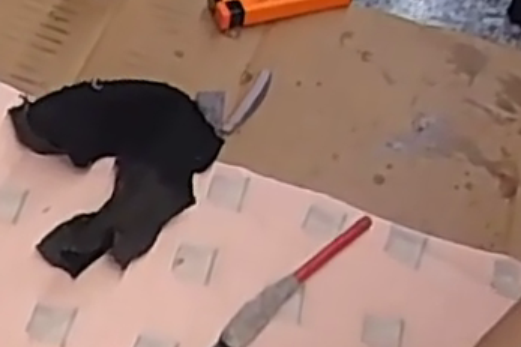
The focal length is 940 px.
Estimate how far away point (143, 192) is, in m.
0.423
